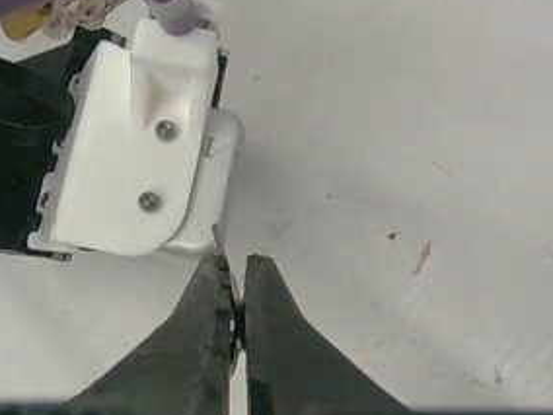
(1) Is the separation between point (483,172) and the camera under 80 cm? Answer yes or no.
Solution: Yes.
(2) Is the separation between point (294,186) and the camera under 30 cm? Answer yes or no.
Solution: No.
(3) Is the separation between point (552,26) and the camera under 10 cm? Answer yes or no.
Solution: No.
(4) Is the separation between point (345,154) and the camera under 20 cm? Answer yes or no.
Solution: No.
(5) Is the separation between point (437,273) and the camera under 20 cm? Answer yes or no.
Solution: No.
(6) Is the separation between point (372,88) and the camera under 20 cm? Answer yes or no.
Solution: No.
